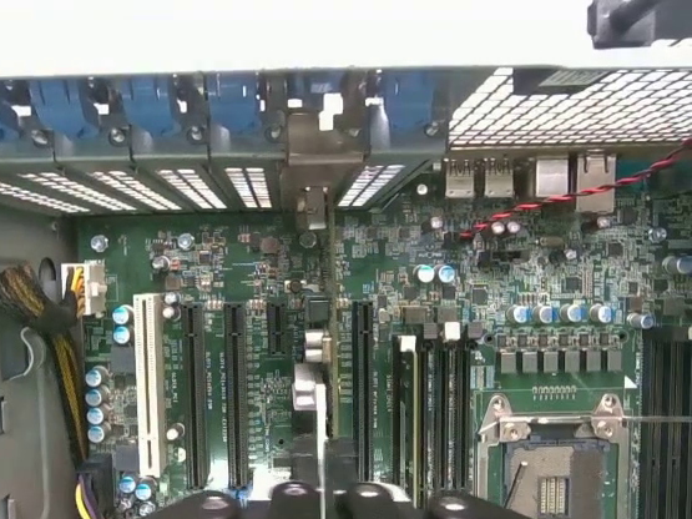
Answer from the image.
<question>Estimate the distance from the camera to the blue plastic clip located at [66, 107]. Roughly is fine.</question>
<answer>4 inches</answer>
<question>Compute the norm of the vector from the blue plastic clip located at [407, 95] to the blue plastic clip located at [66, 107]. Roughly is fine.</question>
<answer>3 inches</answer>
